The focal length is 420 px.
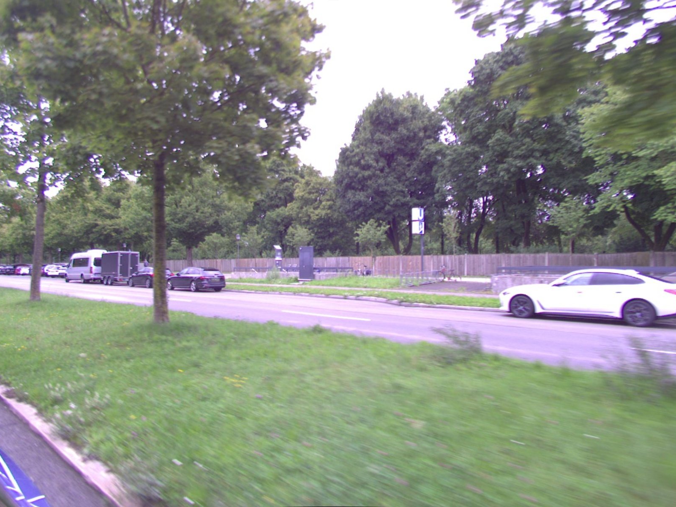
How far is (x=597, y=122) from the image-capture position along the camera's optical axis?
3.71m

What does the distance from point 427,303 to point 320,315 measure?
21.0 feet

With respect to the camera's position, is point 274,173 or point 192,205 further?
point 192,205

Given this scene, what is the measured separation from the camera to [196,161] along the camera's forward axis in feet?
20.1

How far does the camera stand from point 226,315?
11.9m

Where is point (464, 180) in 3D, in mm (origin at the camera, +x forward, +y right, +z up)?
(35752, 10779, 6009)

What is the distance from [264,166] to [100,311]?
21.8 ft

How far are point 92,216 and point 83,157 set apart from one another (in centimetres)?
4645

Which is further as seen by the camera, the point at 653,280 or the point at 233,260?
the point at 233,260

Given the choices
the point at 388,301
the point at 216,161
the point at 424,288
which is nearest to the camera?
the point at 216,161

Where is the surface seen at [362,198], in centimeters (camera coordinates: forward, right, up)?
(4101, 243, 518)

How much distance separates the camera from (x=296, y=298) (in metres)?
18.7

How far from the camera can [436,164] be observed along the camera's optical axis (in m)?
41.8

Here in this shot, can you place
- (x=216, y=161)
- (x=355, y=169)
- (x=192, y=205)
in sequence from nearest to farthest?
(x=216, y=161)
(x=192, y=205)
(x=355, y=169)

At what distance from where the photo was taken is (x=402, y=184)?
42.0 meters

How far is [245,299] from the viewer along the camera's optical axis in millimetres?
18000

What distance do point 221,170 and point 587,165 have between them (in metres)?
33.7

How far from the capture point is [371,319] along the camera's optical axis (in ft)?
36.1

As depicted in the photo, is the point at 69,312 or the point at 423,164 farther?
the point at 423,164

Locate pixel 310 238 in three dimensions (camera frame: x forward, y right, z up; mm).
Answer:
(42806, -2771, 1511)

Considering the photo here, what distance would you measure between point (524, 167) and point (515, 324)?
23.6 metres

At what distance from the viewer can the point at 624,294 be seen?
1093 cm

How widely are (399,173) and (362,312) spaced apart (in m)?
30.6
